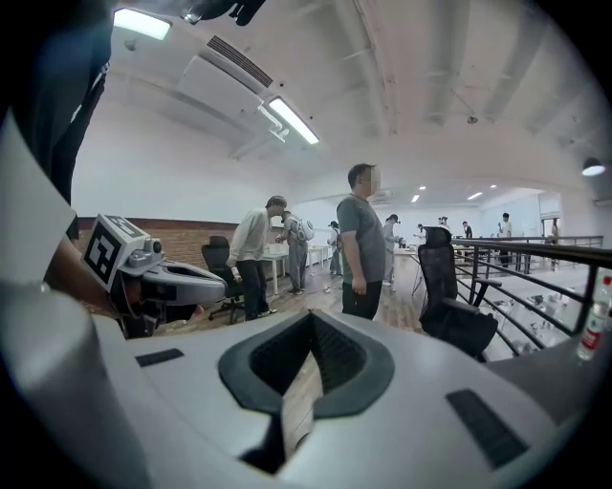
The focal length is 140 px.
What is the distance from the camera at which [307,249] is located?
2.874 metres

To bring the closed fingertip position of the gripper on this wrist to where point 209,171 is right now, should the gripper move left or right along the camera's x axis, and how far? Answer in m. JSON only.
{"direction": "left", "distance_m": 1.832}

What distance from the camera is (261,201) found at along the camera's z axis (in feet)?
10.740

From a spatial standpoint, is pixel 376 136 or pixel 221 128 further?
pixel 376 136

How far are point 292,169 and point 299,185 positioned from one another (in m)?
0.612

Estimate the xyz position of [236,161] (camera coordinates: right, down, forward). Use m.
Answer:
(-1.569, -1.668, 2.624)

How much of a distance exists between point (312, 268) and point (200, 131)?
15.464 feet

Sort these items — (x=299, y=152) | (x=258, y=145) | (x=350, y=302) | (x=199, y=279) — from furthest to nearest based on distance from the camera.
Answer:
(x=299, y=152) → (x=258, y=145) → (x=350, y=302) → (x=199, y=279)

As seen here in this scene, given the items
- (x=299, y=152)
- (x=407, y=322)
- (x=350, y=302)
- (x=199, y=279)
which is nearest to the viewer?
(x=199, y=279)

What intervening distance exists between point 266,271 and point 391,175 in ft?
12.317

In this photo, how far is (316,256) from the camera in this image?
5565mm

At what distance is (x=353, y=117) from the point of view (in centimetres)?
233.3

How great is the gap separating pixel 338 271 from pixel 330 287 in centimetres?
95.5

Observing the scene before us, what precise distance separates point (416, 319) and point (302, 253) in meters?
2.143

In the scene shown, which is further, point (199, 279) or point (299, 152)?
point (299, 152)

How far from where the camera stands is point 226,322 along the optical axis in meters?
1.618

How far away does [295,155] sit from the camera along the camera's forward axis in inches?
132.82

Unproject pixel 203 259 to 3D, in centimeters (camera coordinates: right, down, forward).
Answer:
(-190.4, 32.7, 219.0)

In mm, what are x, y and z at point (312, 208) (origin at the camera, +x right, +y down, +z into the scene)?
(37, -1089, 4798)

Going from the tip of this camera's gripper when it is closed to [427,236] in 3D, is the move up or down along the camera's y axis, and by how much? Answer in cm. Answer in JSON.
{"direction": "up", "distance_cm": 8.8}

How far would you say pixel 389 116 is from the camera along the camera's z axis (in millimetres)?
2099

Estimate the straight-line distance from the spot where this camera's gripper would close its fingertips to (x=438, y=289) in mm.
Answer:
1234

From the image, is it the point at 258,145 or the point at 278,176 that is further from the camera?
the point at 278,176

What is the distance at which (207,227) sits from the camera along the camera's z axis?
7.458ft

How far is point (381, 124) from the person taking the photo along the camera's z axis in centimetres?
235.1

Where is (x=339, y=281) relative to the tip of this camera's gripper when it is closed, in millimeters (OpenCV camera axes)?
(724, 957, 3375)

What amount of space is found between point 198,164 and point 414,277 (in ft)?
17.454
